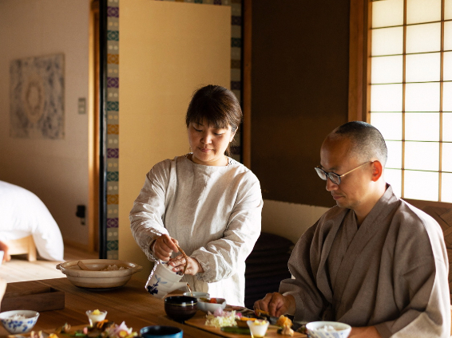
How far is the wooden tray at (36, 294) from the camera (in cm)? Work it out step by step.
Endpoints: (3, 296), (64, 296)
Physical span ≈ 18.9 cm
Span in pixels = 64 - 3 = 61 px
Focal length ≈ 650 px
Depth = focal length · physical span / span in pixels = 650 · 18.9 / 61 = 201.4 cm
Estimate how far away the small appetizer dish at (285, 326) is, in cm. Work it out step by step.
Endpoints: (283, 314), (283, 334)
Physical span ≈ 5.2 cm
Span in pixels = 334 - 314 = 20 px
Depth = focal length · physical span / span in pixels = 650 · 5.2 / 20 = 169.0 cm
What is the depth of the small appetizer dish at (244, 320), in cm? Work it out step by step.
Endpoints: (236, 318), (255, 320)
Physical span ≈ 5.1 cm
Span in pixels = √((255 - 236)² + (320 - 318)²) = 19 px
Depth = focal length · physical span / span in pixels = 650 · 5.1 / 19 = 174.5 cm
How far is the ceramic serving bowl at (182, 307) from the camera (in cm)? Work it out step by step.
Endpoints: (164, 308), (197, 308)
Physical span ≈ 9.3 cm
Span in pixels = 197 - 164 = 33 px
Depth = focal length · physical span / span in pixels = 650 · 9.3 / 33 = 183.2 cm
